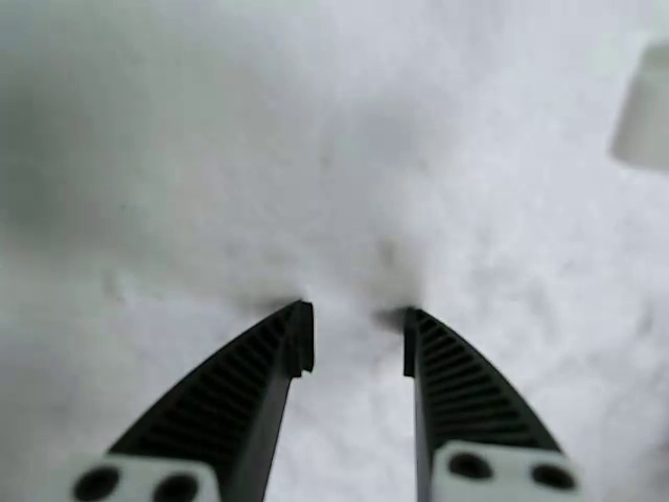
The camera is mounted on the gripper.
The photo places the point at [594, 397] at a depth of 16.8 cm.
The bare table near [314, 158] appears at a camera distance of 12.5 cm.
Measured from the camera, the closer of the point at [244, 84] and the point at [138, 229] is the point at [244, 84].
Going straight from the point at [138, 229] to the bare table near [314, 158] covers 5.6 cm.
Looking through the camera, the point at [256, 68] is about 11.4 cm away.
